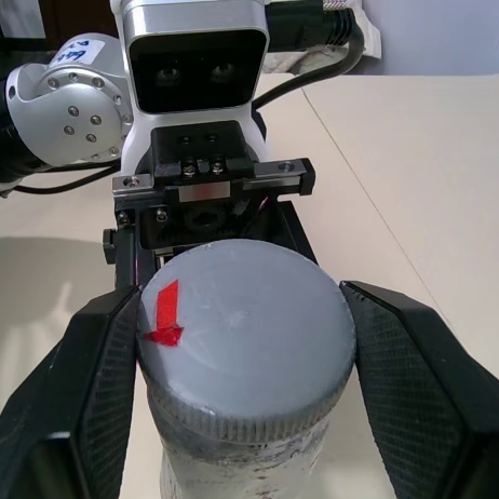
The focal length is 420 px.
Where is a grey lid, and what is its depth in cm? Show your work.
Location: (256, 367)
Edges: (139, 341), (354, 341)
Size in the image = 354 - 139 = 215 px
Actual size: about 4.5 cm
Distance from the camera = focal length * actual size / size in the image = 420 * 4.5 / 215 = 8.8 cm
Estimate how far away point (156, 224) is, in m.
0.152
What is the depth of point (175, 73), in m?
0.134
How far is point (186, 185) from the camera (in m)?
0.140
